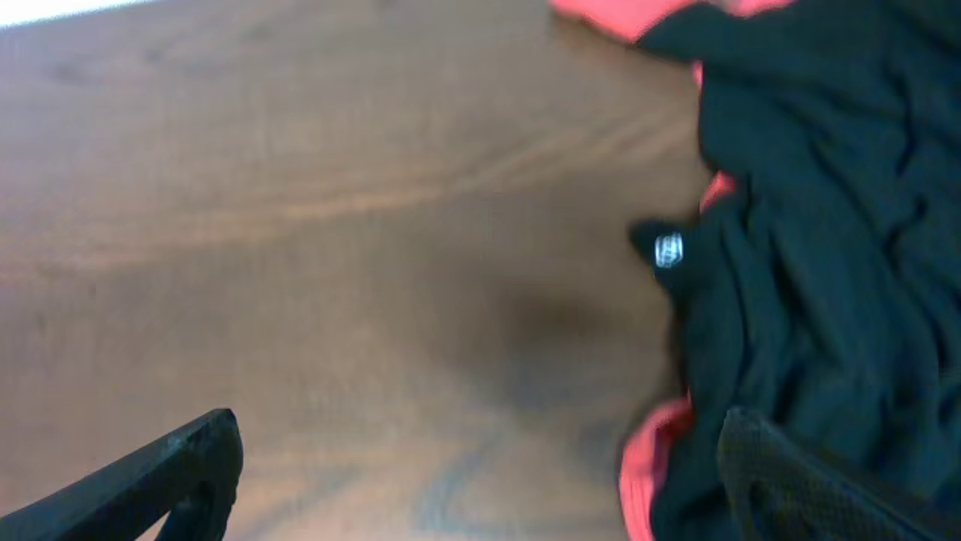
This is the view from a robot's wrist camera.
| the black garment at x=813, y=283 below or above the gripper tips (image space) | above |
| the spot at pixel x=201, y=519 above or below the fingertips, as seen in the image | below |
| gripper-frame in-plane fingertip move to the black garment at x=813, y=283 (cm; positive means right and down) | (18.7, 4.9) |
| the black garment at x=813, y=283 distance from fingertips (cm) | 25.9 |
